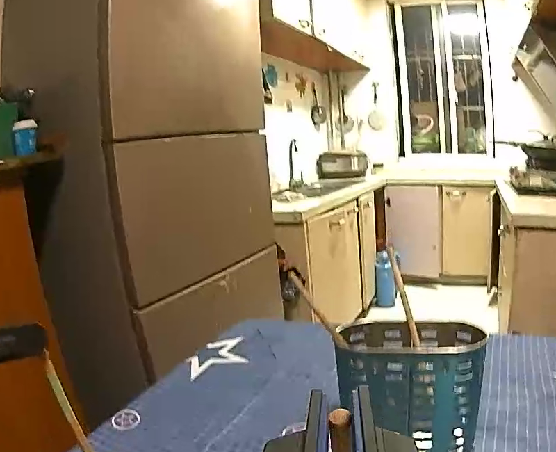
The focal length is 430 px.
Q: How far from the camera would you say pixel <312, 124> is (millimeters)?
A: 3140 millimeters
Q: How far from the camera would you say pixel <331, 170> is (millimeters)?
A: 3125 millimeters
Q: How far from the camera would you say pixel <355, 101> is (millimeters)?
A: 3327 millimeters
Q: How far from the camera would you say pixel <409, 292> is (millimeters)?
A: 2850 millimeters
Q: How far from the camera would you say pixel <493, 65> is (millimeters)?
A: 2903 millimeters
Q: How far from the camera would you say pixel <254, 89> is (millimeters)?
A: 1206 millimeters
